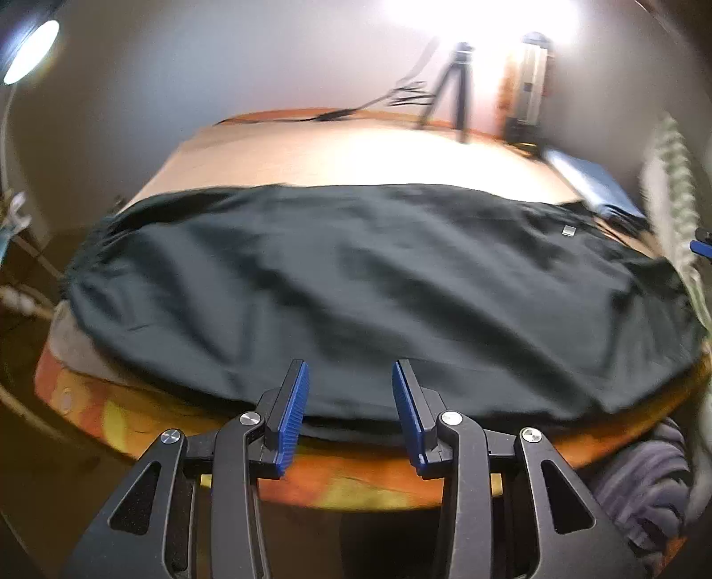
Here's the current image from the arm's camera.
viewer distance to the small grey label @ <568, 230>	236 mm
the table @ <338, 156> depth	304 mm
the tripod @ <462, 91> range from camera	339 mm
